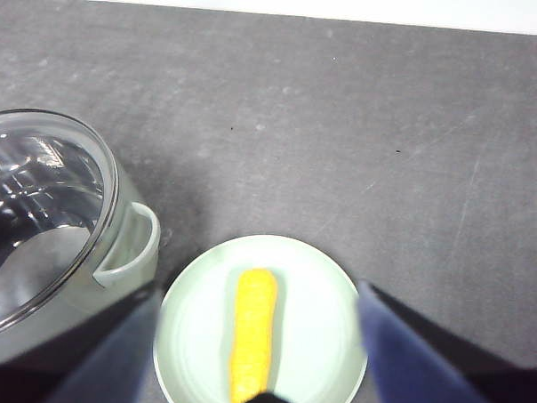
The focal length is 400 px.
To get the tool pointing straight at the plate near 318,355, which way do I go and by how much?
5.6 cm to the right / 19.0 cm down.
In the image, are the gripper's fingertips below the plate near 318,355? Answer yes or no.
No.
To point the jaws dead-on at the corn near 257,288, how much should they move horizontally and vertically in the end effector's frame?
0.1 cm to the left / 13.3 cm down.
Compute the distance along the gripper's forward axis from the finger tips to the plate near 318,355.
18.9 cm.
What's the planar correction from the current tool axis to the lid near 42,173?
23.1 cm to the left / 4.4 cm down.
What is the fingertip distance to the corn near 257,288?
25.2 cm.
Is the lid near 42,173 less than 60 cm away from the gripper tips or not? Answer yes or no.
Yes.
